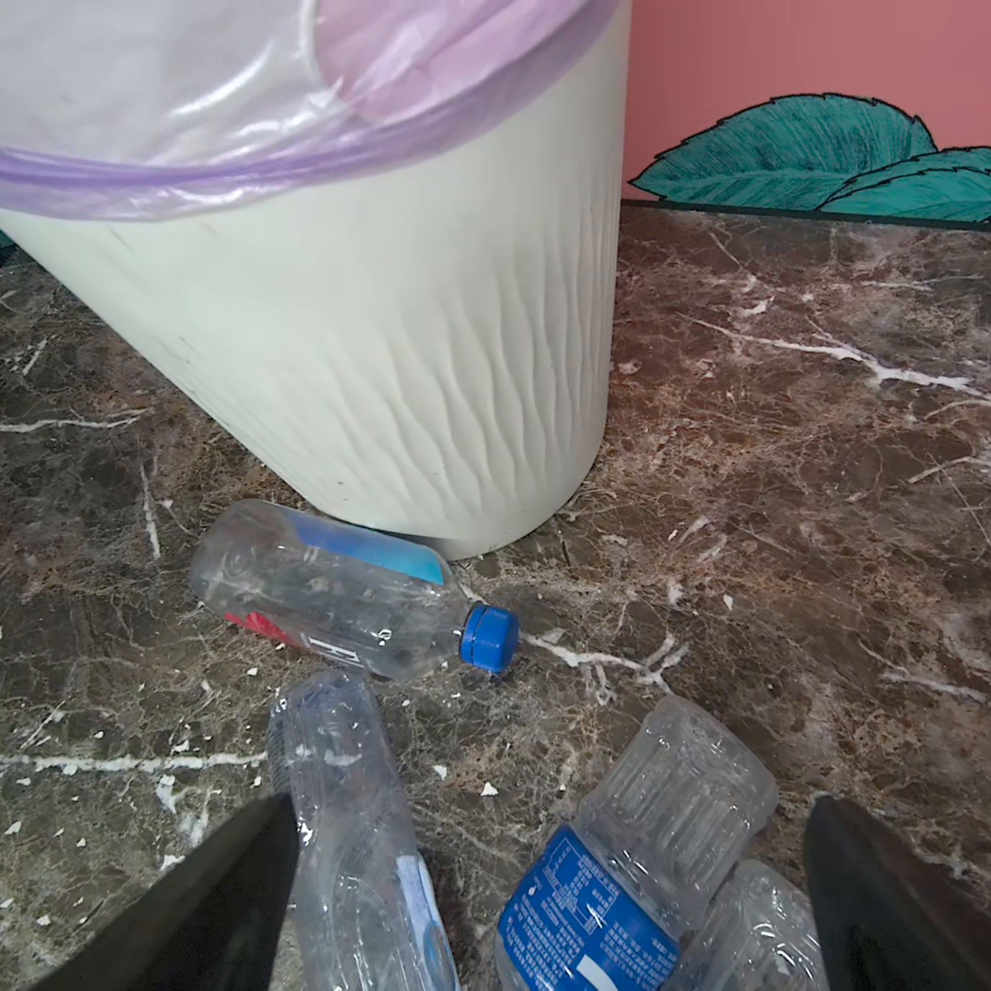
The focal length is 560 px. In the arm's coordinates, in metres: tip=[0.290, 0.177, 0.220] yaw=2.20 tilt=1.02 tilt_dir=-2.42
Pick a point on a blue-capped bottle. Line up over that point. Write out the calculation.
Blue-capped bottle: pixel (340, 590)
Where the gripper would land: (595, 856)
Error right in the image: about -0.124 m
Error up in the image: about 0.111 m
Image right, in the arm's axes = (cos(yaw), sin(yaw)) = (cos(2.20), sin(2.20)) = (-0.589, 0.808)
Image up, in the arm's axes = (-sin(yaw), cos(yaw)) = (-0.808, -0.589)
Move = error right * image right + error up * image up = -0.124 * (-0.589, 0.808) + 0.111 * (-0.808, -0.589) = (-0.017, -0.166) m
Target = tip + move = (0.290, 0.177) + (-0.017, -0.166) = (0.273, 0.011) m
Length of the move = sqrt((-0.017)^2 + (-0.166)^2) = 0.167 m
Lined up to begin with (within 0.02 m)? 0.167 >= 0.02, so no
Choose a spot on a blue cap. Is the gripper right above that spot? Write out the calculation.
Blue cap: pixel (489, 642)
Where the gripper would land: (595, 856)
Error right in the image: about -0.050 m
Error up in the image: about 0.088 m
Image right, in the arm's axes = (cos(yaw), sin(yaw)) = (cos(2.20), sin(2.20)) = (-0.589, 0.808)
Image up, in the arm's axes = (-sin(yaw), cos(yaw)) = (-0.808, -0.589)
Move = error right * image right + error up * image up = -0.050 * (-0.589, 0.808) + 0.088 * (-0.808, -0.589) = (-0.042, -0.092) m
Target = tip + move = (0.290, 0.177) + (-0.042, -0.092) = (0.248, 0.085) m
Length of the move = sqrt((-0.042)^2 + (-0.092)^2) = 0.101 m
Lined up (within 0.02 m)? 0.101 >= 0.02, so no
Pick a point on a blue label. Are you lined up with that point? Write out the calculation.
Blue label: pixel (340, 538)
Where the gripper would land: (595, 856)
Error right in the image: about -0.129 m
Error up in the image: about 0.139 m
Image right, in the arm's axes = (cos(yaw), sin(yaw)) = (cos(2.20), sin(2.20)) = (-0.589, 0.808)
Image up, in the arm's axes = (-sin(yaw), cos(yaw)) = (-0.808, -0.589)
Move = error right * image right + error up * image up = -0.129 * (-0.589, 0.808) + 0.139 * (-0.808, -0.589) = (-0.036, -0.186) m
Target = tip + move = (0.290, 0.177) + (-0.036, -0.186) = (0.254, -0.009) m
Length of the move = sqrt((-0.036)^2 + (-0.186)^2) = 0.189 m
Lined up (within 0.02 m)? 0.189 >= 0.02, so no
